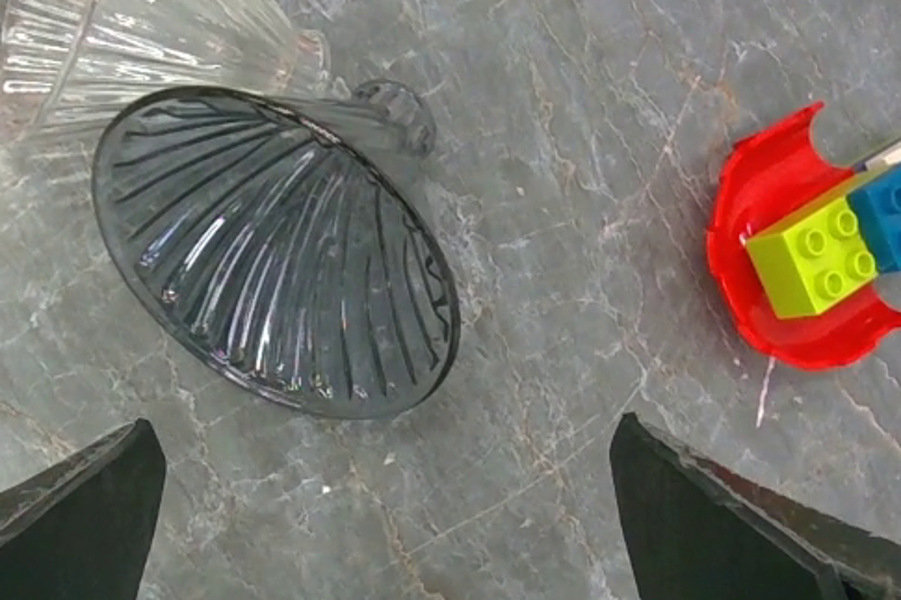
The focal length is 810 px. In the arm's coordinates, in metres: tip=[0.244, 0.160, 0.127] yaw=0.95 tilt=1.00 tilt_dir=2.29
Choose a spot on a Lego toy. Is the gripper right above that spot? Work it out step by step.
Lego toy: at (898, 205)
Going straight down, the gripper lands at: (269, 423)
Offset right in the image ≈ 0.204 m
Offset up in the image ≈ 0.073 m
Image right, in the arm's axes = (cos(yaw), sin(yaw)) = (cos(0.95), sin(0.95)) = (0.582, 0.813)
Image up, in the arm's axes = (-sin(yaw), cos(yaw)) = (-0.813, 0.582)
Move = offset right × image right + offset up × image up = 0.204 × (0.582, 0.813) + 0.073 × (-0.813, 0.582) = (0.059, 0.208) m
Target = tip + move = (0.244, 0.160) + (0.059, 0.208) = (0.303, 0.368) m
Distance to move = √(0.059² + 0.208²) = 0.216 m
Lined up (within 0.02 m)? 0.216 ≥ 0.02, so no
